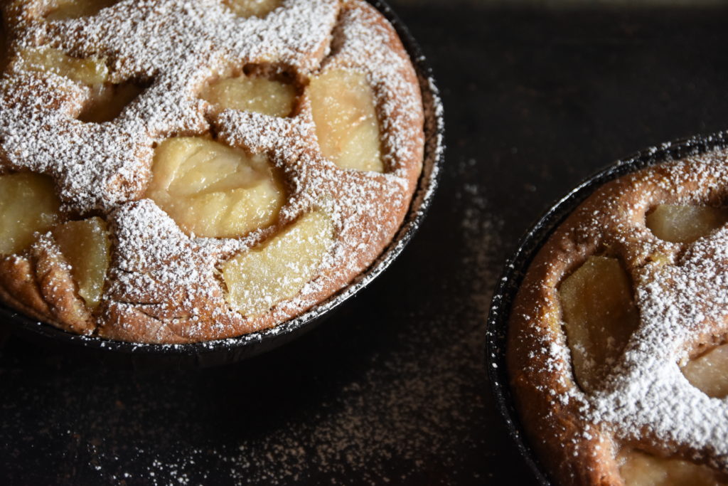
Is the spot at pixel column 416, row 119 at a shallower depth than the spot at pixel column 676, row 344? Format: JSON
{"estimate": false}
How far is the pear chunk seen at column 214, row 188 from where the picture was taken, in centimeters? Format: JSON
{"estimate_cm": 31.1}
How far is the spot at pixel column 305, row 238 from me, looking through this camera, in centimeters? Format: JSON
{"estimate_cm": 30.8}
Let me know the depth of the spot at pixel column 56, row 45. Give it in centimeters. Format: JSON
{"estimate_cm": 32.9}
If I drew a straight line from the pear chunk seen at column 214, row 188 to the spot at pixel column 676, row 344, how long would it be, in centimeters? Format: JSON
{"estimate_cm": 12.7}
